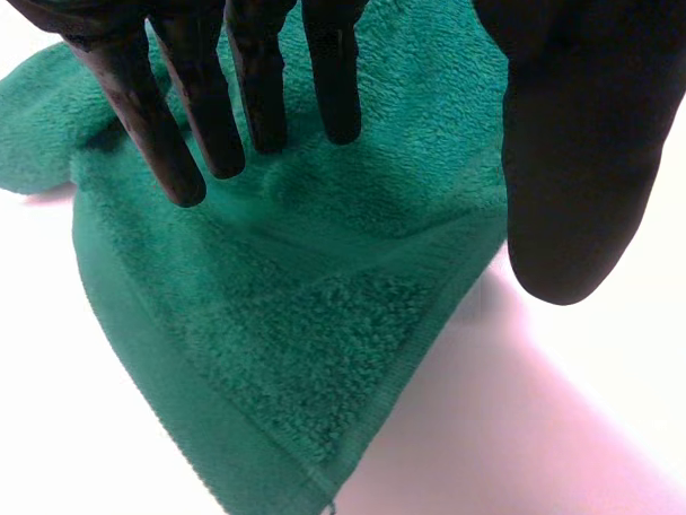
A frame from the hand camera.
- sensor-to-spot at <9, 38> distance: 47.2cm.
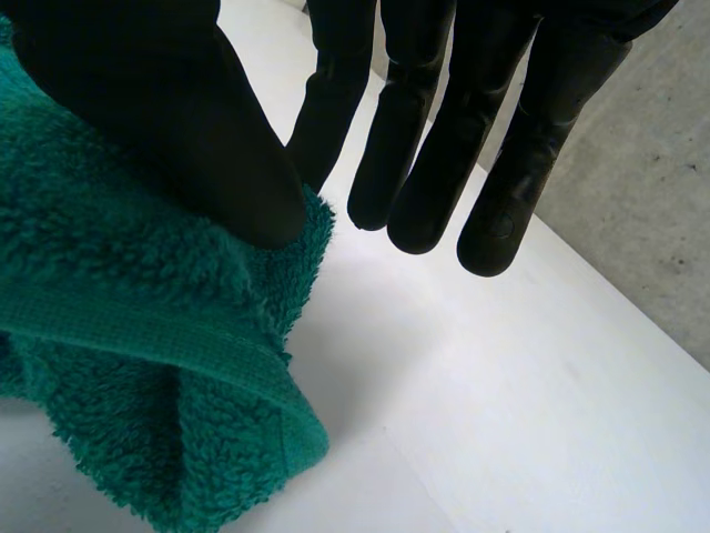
- sensor-to-spot at <653, 345> distance: 51.0cm.
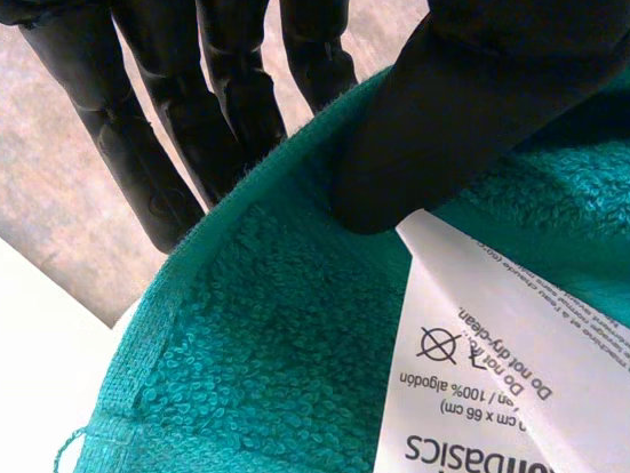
- sensor-to-spot at <76, 234> distance: 64.9cm.
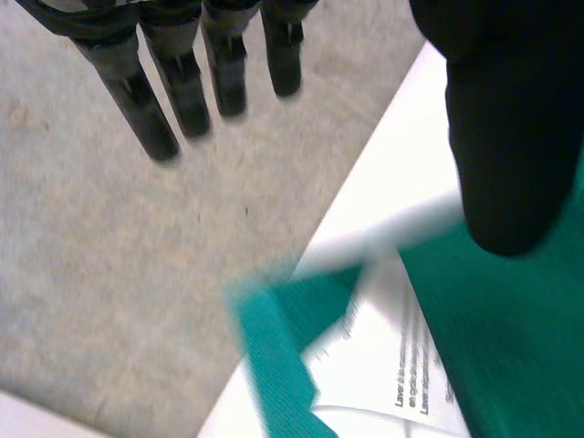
- sensor-to-spot at <166, 315> distance: 49.4cm.
